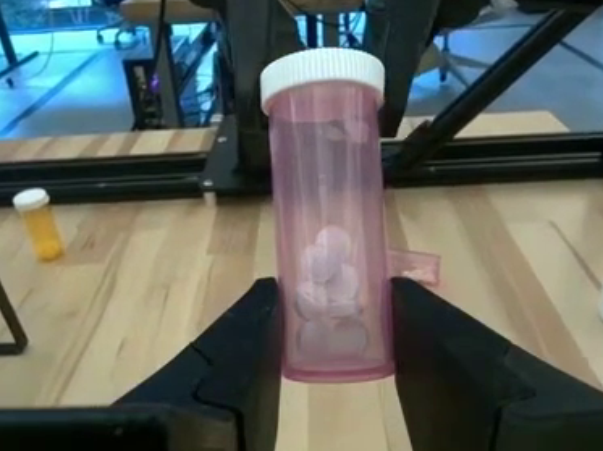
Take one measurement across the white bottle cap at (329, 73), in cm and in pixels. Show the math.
True size: about 2.5 cm
Edge pixels: (260, 85), (383, 64)
Apparent size = sqrt((383 - 260)^2 + (85 - 64)^2) = 125 px
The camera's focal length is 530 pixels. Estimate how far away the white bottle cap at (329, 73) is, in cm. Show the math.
Depth = focal length * true size / apparent size = 530 * 2.5 / 125 = 10.6 cm
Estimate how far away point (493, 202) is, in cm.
49.8
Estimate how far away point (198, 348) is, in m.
0.07
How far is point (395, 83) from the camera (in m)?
0.12
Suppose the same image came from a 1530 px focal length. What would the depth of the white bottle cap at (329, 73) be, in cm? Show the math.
Depth = focal length * true size / apparent size = 1530 * 2.5 / 125 = 30.6 cm
